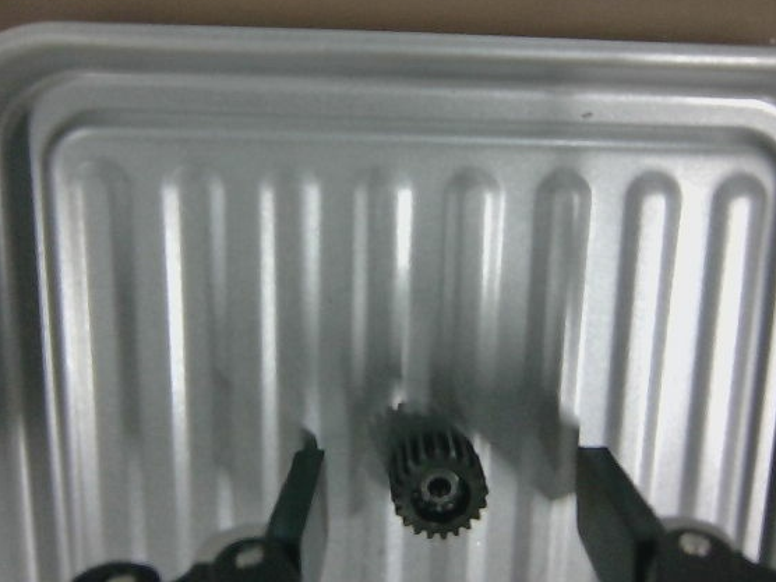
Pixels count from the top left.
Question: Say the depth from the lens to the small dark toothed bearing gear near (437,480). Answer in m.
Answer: About 0.148 metres from the camera.

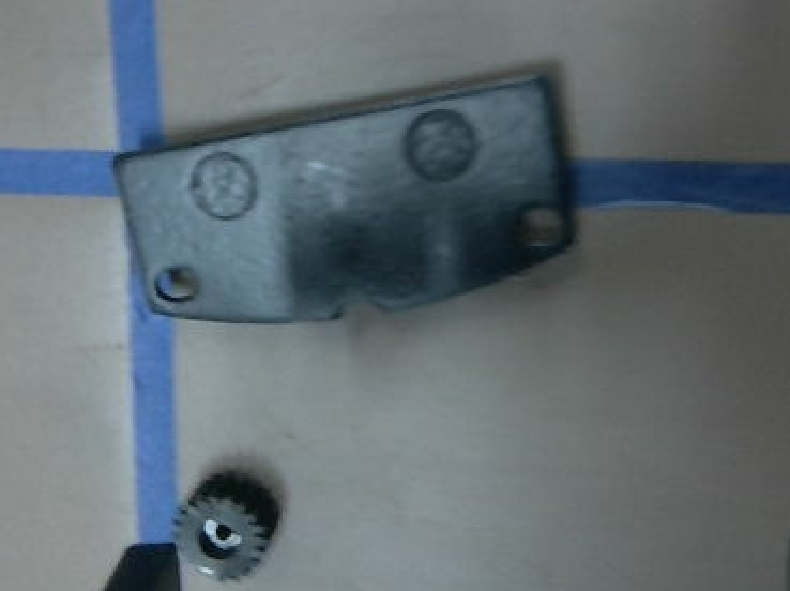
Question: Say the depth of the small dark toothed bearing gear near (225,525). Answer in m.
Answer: About 0.222 metres from the camera.

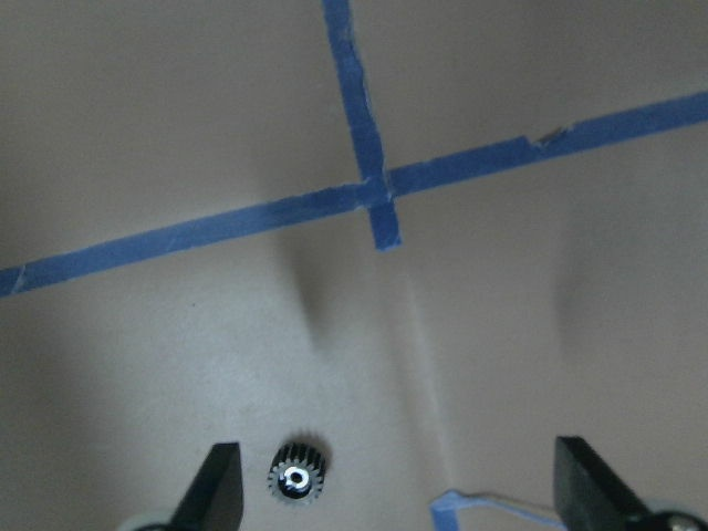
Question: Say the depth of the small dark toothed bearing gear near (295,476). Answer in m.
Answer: About 0.203 metres from the camera.

